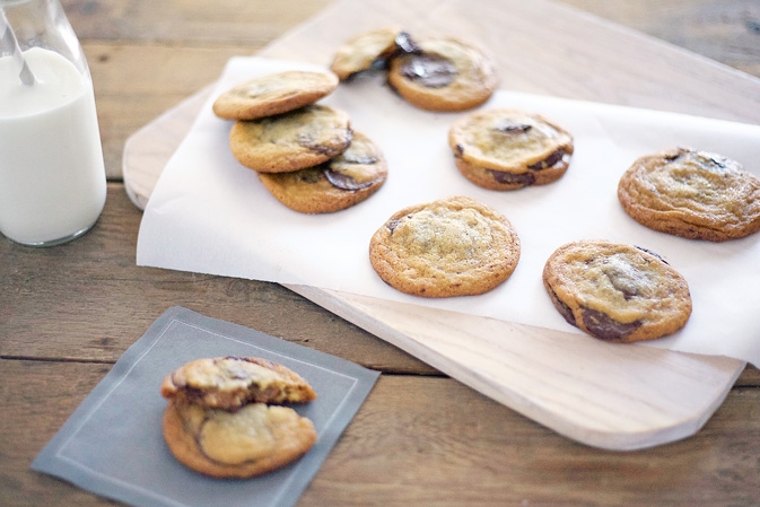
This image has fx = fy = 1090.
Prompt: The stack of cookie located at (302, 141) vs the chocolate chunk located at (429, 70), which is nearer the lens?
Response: the stack of cookie

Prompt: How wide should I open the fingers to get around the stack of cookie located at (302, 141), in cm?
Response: 10.8cm

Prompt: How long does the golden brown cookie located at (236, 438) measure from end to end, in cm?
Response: 7.5cm

